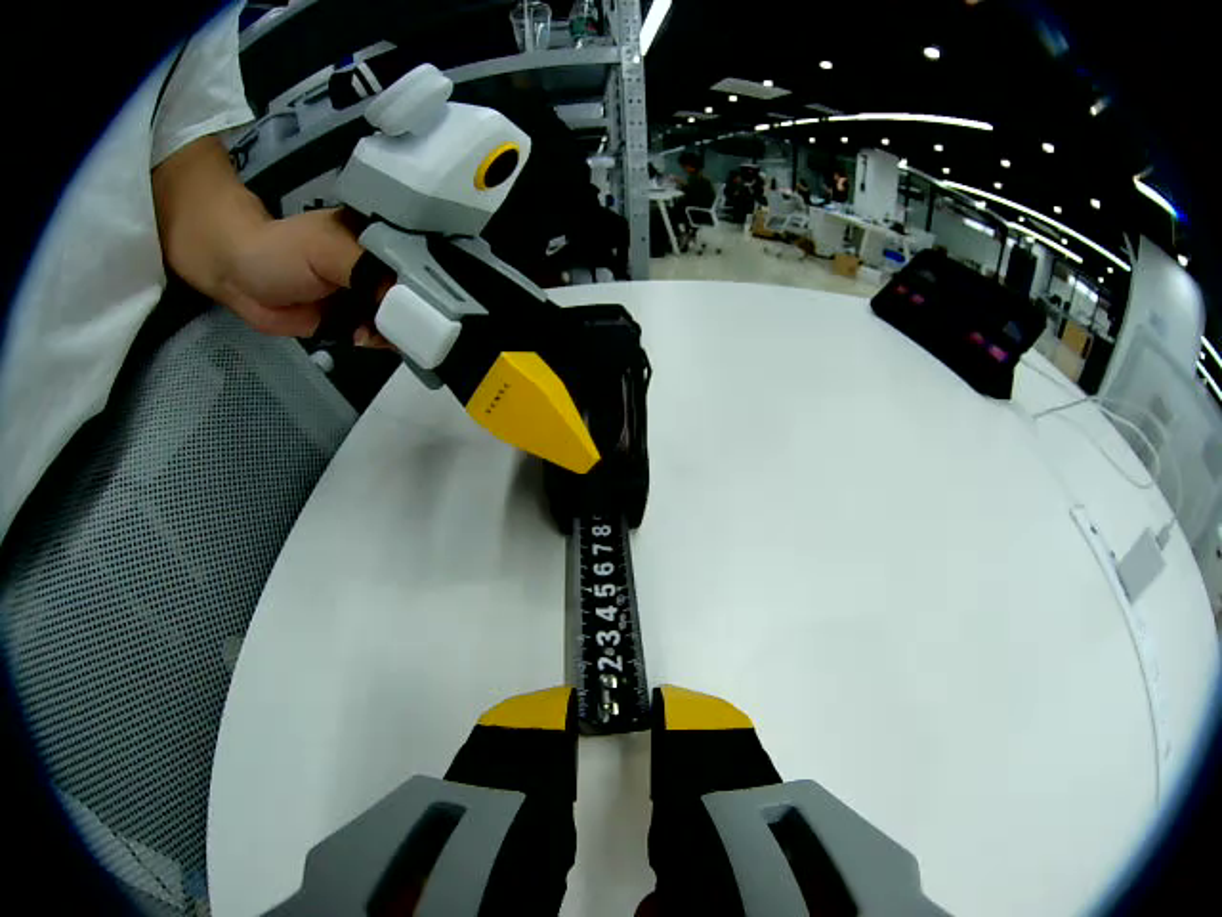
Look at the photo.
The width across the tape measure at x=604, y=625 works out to 2.4 cm.
